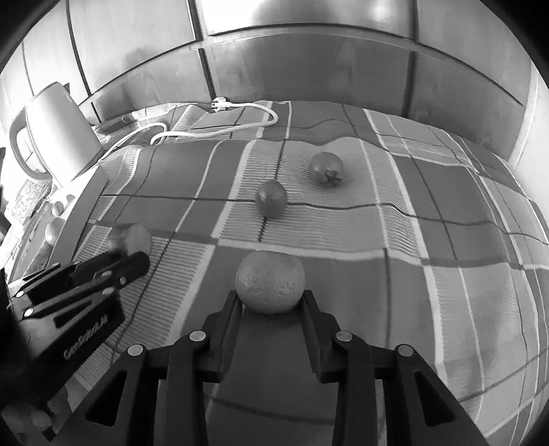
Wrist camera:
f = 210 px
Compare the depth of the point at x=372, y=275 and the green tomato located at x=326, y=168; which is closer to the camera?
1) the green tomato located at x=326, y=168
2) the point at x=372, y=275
2
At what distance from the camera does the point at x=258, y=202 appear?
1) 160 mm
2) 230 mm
1
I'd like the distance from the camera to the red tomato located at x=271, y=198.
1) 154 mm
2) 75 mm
1
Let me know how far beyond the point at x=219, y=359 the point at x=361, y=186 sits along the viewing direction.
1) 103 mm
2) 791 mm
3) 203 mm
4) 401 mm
1
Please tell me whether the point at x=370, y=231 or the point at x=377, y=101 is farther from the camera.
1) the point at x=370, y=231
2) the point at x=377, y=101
2
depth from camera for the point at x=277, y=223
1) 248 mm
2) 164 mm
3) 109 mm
2
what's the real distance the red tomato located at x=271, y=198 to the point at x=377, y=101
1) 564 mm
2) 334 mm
2
